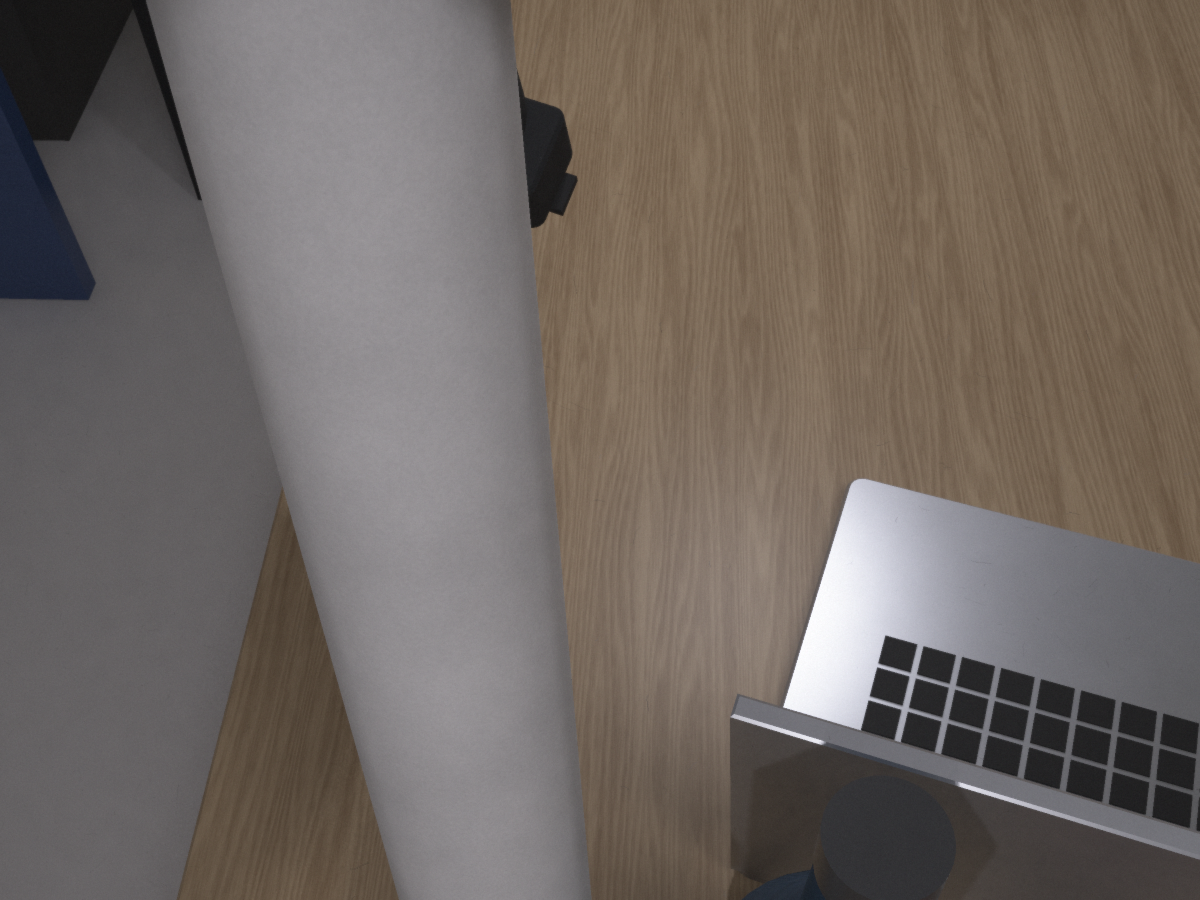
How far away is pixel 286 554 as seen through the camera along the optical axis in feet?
2.36

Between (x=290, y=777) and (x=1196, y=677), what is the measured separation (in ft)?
1.44

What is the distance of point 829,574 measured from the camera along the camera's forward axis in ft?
2.25

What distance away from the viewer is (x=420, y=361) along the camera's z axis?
19.7cm

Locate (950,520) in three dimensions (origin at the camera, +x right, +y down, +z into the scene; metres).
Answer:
(0.186, 0.037, 0.707)

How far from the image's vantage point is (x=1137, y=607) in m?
0.67

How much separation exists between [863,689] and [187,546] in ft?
4.55

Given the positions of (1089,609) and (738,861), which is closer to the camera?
(738,861)

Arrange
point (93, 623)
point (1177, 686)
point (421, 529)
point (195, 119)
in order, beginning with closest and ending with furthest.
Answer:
1. point (195, 119)
2. point (421, 529)
3. point (1177, 686)
4. point (93, 623)

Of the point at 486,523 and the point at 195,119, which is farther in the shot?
the point at 486,523

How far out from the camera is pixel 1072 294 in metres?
0.83

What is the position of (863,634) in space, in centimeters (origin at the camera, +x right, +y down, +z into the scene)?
(13.1, 9.2, 66.5)

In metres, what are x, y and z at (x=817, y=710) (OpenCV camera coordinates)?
(0.104, 0.125, 0.639)

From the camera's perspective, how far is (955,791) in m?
0.40

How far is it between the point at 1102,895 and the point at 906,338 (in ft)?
1.39

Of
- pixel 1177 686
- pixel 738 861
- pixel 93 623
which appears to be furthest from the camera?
pixel 93 623

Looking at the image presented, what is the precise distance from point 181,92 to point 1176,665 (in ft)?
1.96

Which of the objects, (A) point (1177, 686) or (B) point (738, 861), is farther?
(A) point (1177, 686)

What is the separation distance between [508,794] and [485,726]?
2.5 centimetres

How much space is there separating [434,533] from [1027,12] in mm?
938

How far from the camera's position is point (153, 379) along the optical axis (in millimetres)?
2045

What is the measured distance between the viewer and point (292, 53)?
16.3cm

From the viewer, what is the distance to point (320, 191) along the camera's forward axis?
17.6cm
